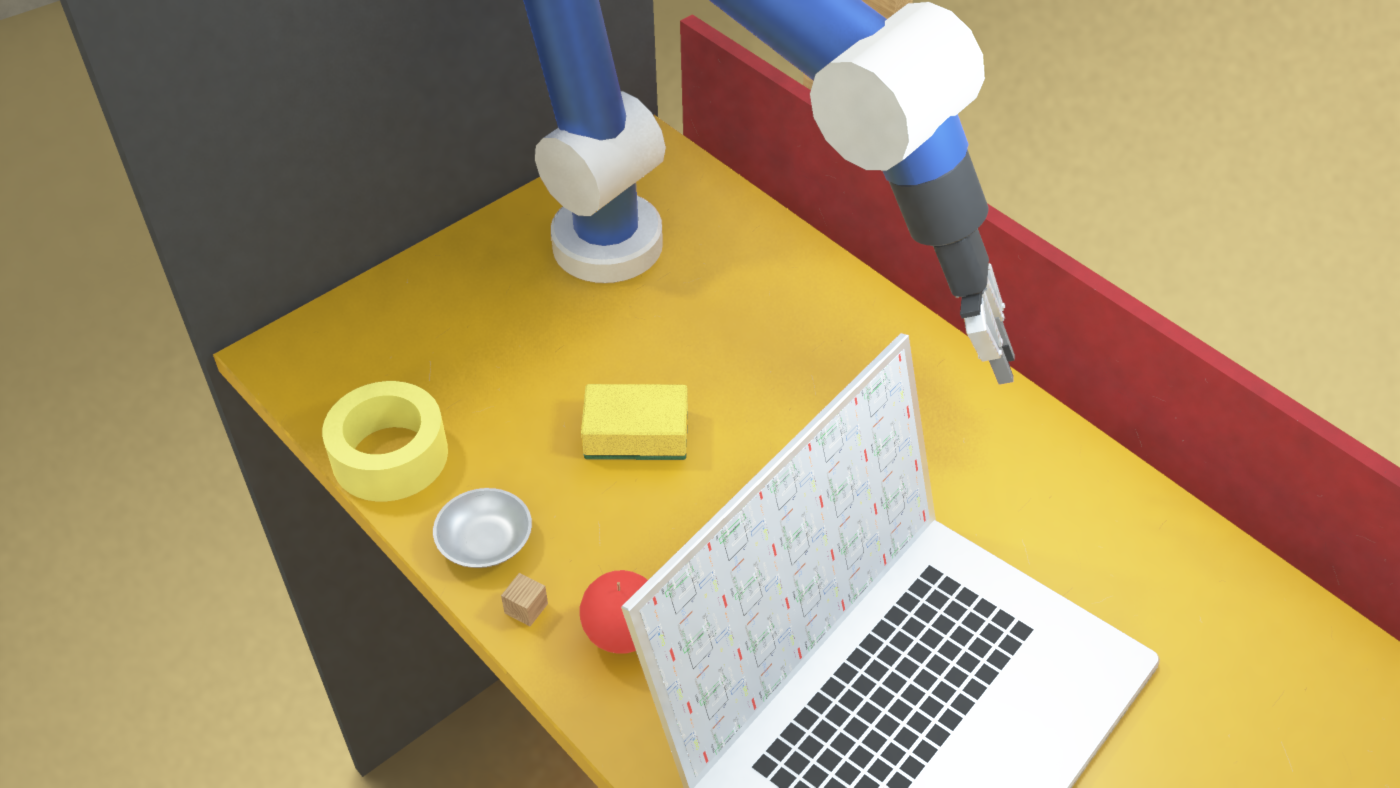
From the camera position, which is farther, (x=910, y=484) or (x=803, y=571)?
(x=910, y=484)

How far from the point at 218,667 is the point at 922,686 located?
58.77 inches

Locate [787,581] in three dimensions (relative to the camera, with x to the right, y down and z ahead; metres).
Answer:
(0.073, 0.156, 1.236)

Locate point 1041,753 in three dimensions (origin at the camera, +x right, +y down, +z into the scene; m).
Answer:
(0.284, 0.299, 1.237)

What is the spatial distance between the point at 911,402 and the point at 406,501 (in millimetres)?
498

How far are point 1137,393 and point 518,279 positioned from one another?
670mm

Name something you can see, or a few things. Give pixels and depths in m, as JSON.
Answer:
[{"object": "block", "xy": [524, 599], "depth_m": 1.328}, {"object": "laptop", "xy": [870, 628], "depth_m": 1.322}]

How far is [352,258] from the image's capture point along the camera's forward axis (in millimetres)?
1643

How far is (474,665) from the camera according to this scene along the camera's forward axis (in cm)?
230.4

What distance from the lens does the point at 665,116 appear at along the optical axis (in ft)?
10.986

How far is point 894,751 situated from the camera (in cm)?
123.9

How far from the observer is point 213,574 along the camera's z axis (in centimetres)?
252.4

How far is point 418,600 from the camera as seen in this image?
2.102 metres

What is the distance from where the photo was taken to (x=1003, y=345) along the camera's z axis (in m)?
1.347

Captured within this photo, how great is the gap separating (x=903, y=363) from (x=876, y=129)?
22.5 cm

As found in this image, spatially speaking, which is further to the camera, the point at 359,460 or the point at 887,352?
the point at 359,460

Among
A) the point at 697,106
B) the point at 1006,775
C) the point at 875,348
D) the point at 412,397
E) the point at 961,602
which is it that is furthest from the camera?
the point at 697,106

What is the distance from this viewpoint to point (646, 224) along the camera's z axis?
1.652m
